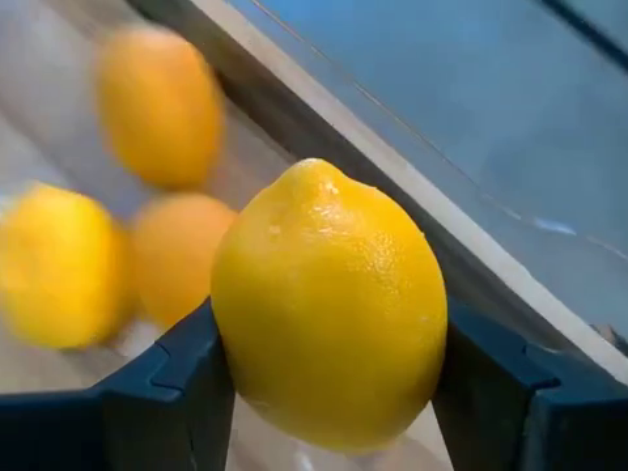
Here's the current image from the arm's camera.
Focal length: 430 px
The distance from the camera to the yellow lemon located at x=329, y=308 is 3.0 in.
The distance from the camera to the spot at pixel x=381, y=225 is 3.5 in.
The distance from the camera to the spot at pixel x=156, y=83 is 7.1 in.
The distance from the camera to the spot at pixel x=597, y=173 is 28.5 in.
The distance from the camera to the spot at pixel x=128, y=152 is 7.5 in.
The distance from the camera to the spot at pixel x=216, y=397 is 3.1 in.
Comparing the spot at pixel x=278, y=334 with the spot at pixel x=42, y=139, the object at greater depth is the spot at pixel x=42, y=139.
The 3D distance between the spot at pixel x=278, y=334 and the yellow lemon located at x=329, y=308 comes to 0.4 in.
